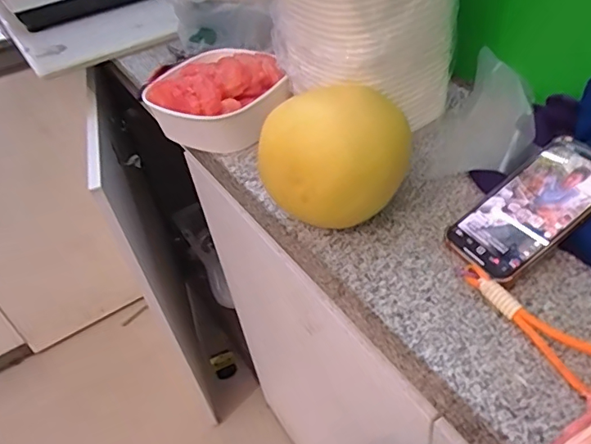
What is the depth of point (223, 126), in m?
0.56
